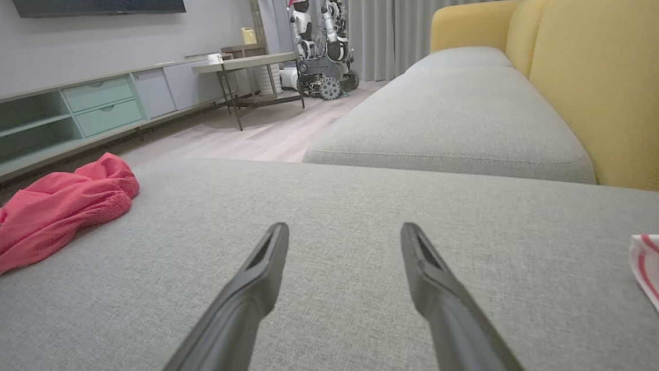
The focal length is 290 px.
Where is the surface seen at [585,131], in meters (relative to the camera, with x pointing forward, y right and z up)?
(0.563, 0.528, 0.113)

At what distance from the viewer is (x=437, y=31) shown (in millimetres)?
2452

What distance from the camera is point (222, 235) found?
0.934 feet

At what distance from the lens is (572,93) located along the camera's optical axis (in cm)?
66.6

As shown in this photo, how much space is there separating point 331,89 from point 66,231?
106.91 inches

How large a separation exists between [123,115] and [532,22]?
241.6cm

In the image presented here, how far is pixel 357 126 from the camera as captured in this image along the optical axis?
661 mm

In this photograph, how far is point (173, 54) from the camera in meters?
2.614

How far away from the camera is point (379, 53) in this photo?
3459 mm

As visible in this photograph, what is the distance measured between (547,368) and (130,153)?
7.836ft

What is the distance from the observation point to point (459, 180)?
346 mm

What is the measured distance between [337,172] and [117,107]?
7.000 ft

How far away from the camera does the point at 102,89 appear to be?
1858 millimetres

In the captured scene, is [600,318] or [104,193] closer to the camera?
[600,318]

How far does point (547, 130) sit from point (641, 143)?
14.9cm

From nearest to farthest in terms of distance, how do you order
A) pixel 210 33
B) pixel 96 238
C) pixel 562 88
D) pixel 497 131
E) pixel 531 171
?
1. pixel 96 238
2. pixel 531 171
3. pixel 497 131
4. pixel 562 88
5. pixel 210 33

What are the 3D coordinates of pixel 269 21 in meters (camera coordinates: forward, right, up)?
(3.632, -0.715, 1.973)

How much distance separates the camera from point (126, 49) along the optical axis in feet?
7.451

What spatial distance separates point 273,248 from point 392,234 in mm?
173

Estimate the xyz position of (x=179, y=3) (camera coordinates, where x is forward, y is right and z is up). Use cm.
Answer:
(257.7, -127.7, 155.7)

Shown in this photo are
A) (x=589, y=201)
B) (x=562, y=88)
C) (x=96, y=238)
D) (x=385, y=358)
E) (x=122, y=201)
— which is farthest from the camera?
(x=562, y=88)

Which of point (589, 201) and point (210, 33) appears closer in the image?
point (589, 201)

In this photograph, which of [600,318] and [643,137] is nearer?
[600,318]
